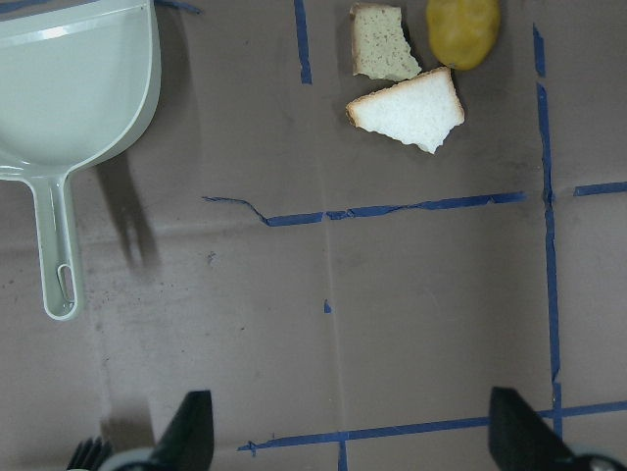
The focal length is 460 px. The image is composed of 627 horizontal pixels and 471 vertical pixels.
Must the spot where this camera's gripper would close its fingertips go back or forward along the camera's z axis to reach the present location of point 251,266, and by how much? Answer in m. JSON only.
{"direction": "forward", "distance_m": 0.316}

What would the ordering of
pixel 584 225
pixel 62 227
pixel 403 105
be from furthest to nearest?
pixel 584 225 → pixel 403 105 → pixel 62 227

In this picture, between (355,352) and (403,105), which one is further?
(355,352)

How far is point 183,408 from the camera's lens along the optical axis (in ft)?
0.433

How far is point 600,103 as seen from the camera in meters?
0.465

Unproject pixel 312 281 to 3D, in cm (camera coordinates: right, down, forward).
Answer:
(-0.4, 4.8, 47.9)

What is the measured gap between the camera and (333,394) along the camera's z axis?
49.1 centimetres

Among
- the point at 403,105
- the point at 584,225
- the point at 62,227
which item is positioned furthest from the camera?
the point at 584,225

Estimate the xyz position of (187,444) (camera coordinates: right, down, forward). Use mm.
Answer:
(-33, 54, 118)

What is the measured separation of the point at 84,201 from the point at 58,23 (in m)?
0.176

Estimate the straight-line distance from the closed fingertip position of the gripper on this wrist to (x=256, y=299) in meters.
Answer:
0.328

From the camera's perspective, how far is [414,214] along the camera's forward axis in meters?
0.474

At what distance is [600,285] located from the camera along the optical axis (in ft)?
1.585

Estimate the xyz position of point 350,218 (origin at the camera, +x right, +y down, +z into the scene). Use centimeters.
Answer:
(3.6, -1.8, 47.3)

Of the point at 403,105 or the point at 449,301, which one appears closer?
the point at 403,105

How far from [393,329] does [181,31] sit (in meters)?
0.372

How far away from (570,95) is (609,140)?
0.206 ft

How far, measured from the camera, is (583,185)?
18.62 inches

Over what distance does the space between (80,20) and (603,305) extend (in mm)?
611

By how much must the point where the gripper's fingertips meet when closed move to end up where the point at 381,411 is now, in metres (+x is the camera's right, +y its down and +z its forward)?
(0.060, 0.133, 0.333)

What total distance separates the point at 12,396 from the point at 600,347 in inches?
25.02

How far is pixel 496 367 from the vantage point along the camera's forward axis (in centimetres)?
49.1

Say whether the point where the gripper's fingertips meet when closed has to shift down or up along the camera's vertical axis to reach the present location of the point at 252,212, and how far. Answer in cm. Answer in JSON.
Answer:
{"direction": "up", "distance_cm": 8.2}

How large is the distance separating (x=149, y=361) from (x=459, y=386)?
13.15 inches

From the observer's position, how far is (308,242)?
0.475 metres

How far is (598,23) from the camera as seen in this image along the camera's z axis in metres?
0.457
